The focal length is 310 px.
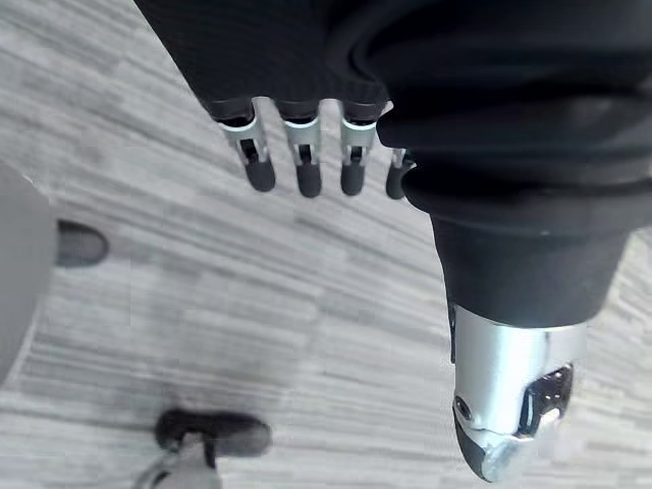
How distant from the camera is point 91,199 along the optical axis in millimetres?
480

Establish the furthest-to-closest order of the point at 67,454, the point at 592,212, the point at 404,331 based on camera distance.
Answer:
1. the point at 404,331
2. the point at 67,454
3. the point at 592,212

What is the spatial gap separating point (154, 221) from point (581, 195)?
56.5 centimetres

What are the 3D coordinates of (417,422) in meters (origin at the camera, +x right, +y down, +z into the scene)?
(0.203, 0.413, 0.758)

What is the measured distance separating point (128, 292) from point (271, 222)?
0.26m

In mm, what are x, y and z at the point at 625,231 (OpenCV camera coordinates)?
(66, -5, 70)

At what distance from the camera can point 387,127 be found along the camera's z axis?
0.08 meters

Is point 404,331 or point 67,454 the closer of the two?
point 67,454

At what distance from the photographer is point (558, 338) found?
87 millimetres

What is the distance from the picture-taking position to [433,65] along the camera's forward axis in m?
0.06

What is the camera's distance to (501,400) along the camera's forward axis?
3.80 inches

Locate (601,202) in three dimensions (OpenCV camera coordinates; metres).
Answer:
(0.054, -0.010, 0.062)

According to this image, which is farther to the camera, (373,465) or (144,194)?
(373,465)

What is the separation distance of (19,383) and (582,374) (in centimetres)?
136.2

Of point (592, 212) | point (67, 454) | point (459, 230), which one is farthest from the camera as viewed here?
point (67, 454)

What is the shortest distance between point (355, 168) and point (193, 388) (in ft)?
1.80

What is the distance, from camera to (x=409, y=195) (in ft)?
0.29

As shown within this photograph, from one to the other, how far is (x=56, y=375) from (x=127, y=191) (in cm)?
31.0

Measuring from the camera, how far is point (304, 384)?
0.63 meters

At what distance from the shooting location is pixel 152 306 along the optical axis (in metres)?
0.53

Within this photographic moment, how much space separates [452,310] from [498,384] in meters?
0.03

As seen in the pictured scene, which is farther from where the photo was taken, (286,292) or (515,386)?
(286,292)

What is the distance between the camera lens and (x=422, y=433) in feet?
2.52
